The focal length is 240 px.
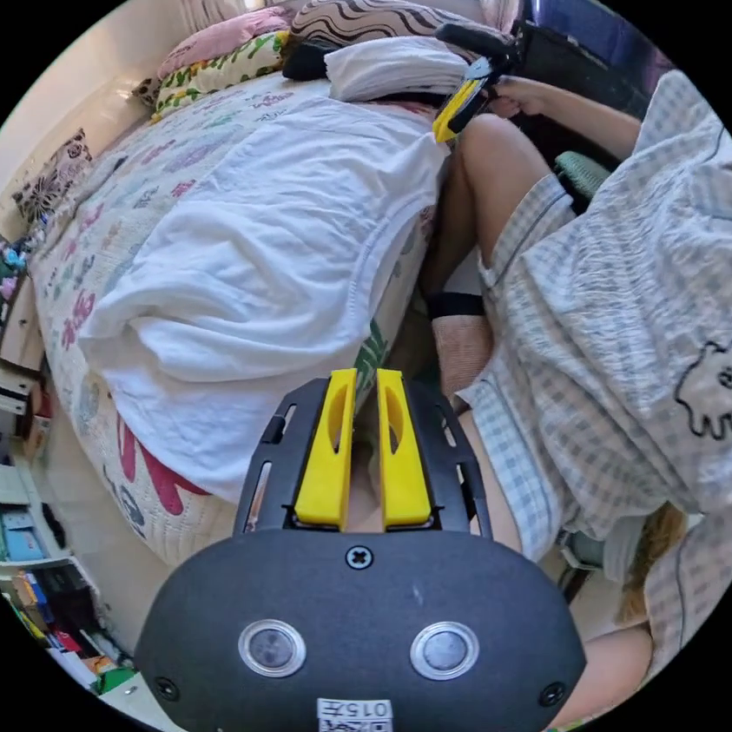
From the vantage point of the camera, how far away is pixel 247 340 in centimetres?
18.9

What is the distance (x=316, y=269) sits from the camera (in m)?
0.224

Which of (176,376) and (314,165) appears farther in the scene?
(314,165)

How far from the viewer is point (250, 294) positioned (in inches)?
8.07

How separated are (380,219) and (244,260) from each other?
167 millimetres

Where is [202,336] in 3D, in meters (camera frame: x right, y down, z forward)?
(-0.148, -0.026, 0.190)

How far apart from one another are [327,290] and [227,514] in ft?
0.749

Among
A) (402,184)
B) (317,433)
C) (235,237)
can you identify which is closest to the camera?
(317,433)

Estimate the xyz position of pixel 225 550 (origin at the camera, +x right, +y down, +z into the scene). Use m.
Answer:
(-0.034, 0.045, 0.043)

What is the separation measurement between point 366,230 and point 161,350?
0.252m

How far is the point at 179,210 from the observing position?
0.255 meters

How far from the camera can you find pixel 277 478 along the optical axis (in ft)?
0.221

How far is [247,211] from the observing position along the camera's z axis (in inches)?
9.29

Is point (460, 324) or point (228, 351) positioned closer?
point (228, 351)

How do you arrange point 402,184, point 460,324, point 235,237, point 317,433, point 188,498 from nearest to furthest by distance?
point 317,433 < point 188,498 < point 235,237 < point 402,184 < point 460,324

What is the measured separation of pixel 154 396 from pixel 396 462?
0.220 meters

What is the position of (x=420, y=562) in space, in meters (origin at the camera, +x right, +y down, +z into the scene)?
(0.012, 0.044, 0.043)

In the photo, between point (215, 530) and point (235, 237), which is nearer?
point (215, 530)

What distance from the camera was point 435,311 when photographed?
0.421 metres

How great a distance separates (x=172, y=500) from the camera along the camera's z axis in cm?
14.6

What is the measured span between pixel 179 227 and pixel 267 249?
183 millimetres

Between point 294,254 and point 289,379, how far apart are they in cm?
12.2

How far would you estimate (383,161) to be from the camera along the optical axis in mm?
263
